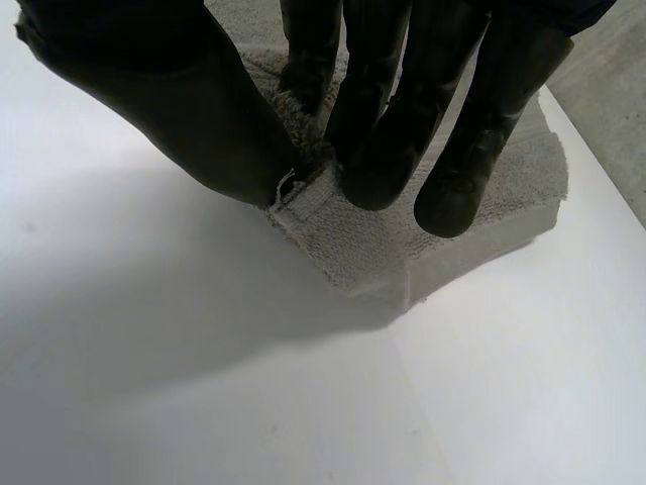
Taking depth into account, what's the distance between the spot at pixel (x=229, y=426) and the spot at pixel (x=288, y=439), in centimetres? 2.1 cm
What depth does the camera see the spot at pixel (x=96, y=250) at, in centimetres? 12.4 cm
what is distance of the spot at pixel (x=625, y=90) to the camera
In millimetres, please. 535 mm
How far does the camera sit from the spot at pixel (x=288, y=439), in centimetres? 13.0 cm
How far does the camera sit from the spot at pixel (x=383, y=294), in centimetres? 17.6 cm
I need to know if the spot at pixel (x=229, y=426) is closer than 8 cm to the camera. no
